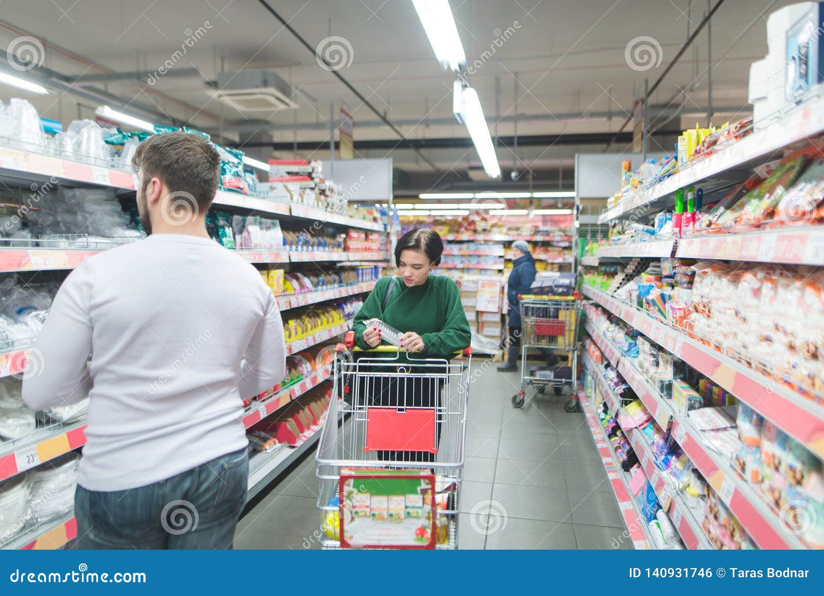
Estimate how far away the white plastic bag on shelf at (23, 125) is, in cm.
196.9
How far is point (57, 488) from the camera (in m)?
2.11
